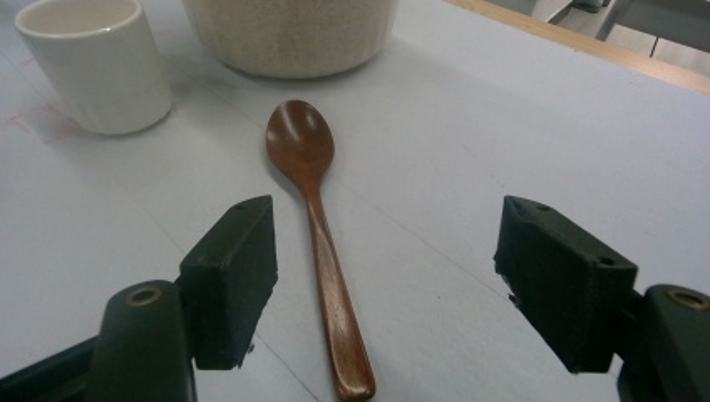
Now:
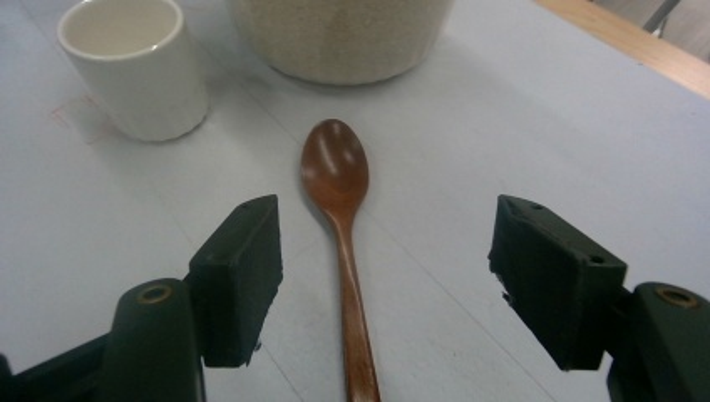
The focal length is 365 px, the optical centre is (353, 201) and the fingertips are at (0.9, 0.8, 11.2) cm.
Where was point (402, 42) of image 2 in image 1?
[354, 28]
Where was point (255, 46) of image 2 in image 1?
[216, 46]
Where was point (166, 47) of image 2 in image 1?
[122, 30]
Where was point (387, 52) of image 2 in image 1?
[341, 38]
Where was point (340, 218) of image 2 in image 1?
[307, 182]
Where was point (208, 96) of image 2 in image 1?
[172, 95]
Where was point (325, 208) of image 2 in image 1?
[292, 175]
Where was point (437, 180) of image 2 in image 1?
[403, 148]
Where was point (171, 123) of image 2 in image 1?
[133, 113]
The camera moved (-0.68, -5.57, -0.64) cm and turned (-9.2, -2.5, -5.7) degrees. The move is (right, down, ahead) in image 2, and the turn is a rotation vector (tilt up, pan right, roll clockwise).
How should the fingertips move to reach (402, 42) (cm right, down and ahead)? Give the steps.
Match in image 1: (354, 28)
Lens distortion: small
Corrected for the turn = (354, 28) rotated by (9.2, 2.5, 5.7) degrees = (393, -49)
Shift in y = -49 - 42 = -91 px
Pixels from centre = -49 - 201 = -250 px
Depth = (focal length × move down - pixels from centre × move ahead) / shift = (365 × (-5.57) - (-250) × (-0.64)) / (-91) = (-2033.05 - 160) / (-91) = -2193.05 / (-91) = 24.1 cm
Right of the camera = (x - centre x) × depth / focal length = (402 - 353) × 24.1 / 365 = 3.2 cm
Down from the camera = (y - centre y) × depth / focal length = (42 - 201) × 24.1 / 365 = -10.5 cm
Offset = (right, down, depth) - fingertips = (3.2, -10.5, 24.1) - (0.9, 0.8, 11.2) = (2.3, -11.3, 12.9) cm
Is that point where the fingertips would close? no
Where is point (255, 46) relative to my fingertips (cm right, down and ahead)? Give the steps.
Match in image 1: (216, 46)
Lens distortion: small
Corrected for the turn = (216, 46) rotated by (9.2, 2.5, 5.7) degrees = (243, -39)
Shift in y = -39 - 46 = -85 px
Pixels from centre = -39 - 201 = -240 px
Depth = (focal length × move down - pixels from centre × move ahead) / shift = (365 × (-5.57) - (-240) × (-0.64)) / (-85) = (-2033.05 - 153.6) / (-85) = -2186.65 / (-85) = 25.7 cm
Right of the camera = (x - centre x) × depth / focal length = (255 - 353) × 25.7 / 365 = -6.9 cm
Down from the camera = (y - centre y) × depth / focal length = (46 - 201) × 25.7 / 365 = -10.9 cm
Offset = (right, down, depth) - fingertips = (-6.9, -10.9, 25.7) - (0.9, 0.8, 11.2) = (-7.8, -11.7, 14.5) cm
Is that point where the fingertips would close? no
